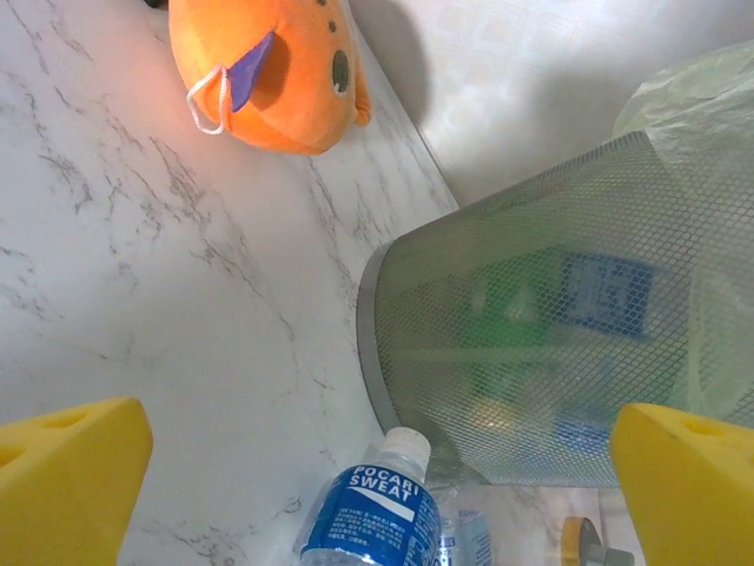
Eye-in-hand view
(1) Do you know how far the fingertips are from the blue label located at (x=378, y=515)?
Solution: 147 mm
(2) Is the orange plush toy located at (x=271, y=70) within 36 mm of the gripper's line of approach? Reply YES or NO.
Solution: NO
(3) Advance the TCP 400 mm along its approach direction: would it remain short of the orange plush toy located at (x=271, y=70)? Reply YES or NO.
Solution: NO
